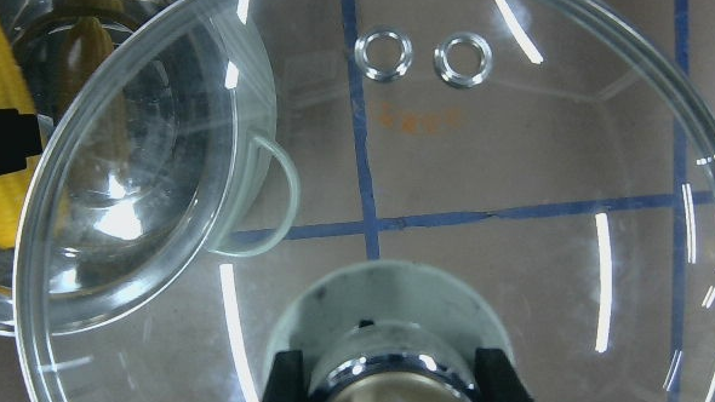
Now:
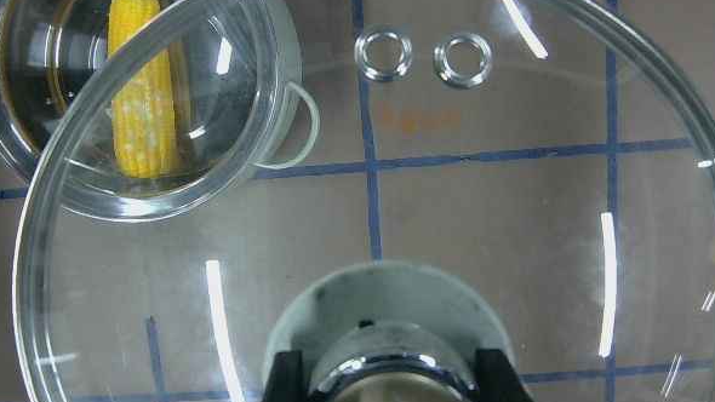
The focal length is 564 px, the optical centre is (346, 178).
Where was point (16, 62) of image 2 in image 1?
out of view
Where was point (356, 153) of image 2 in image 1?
[351, 208]
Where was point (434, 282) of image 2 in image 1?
moved
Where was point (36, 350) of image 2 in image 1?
moved
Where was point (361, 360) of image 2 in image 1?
moved
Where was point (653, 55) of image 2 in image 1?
moved
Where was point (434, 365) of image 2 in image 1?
moved
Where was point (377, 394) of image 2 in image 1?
moved
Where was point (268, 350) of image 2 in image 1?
moved
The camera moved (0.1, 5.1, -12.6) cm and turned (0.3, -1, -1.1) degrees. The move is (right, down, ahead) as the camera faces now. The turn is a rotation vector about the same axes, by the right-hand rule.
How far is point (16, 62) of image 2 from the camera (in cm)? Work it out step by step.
Match in image 1: out of view, so can't triangulate
Depth by eye: about 44.9 cm
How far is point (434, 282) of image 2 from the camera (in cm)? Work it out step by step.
Match in image 1: it moved, so can't triangulate
Depth by eye: about 15.1 cm
